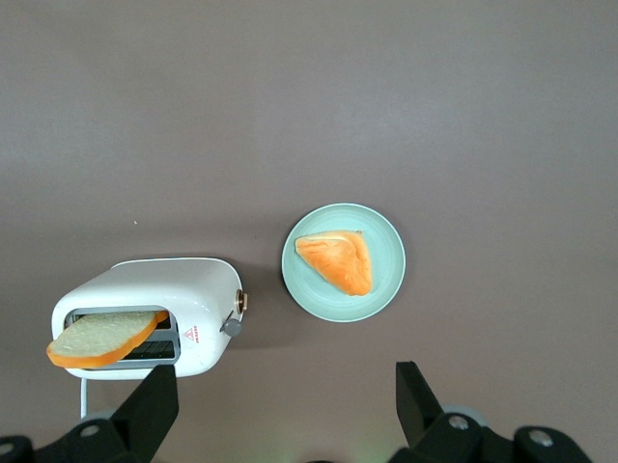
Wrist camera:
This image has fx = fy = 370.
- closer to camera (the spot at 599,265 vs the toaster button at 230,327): the toaster button at 230,327
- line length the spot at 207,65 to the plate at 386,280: 44.9 centimeters
